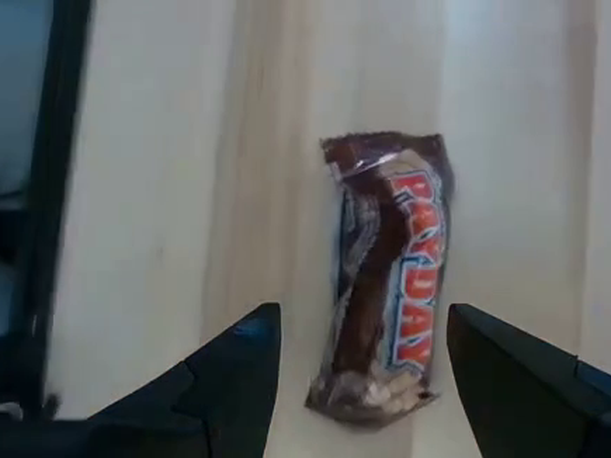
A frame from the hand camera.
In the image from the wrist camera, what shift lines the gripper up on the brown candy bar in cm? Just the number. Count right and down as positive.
[0.4, -3.6]
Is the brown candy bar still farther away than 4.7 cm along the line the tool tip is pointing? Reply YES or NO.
NO.
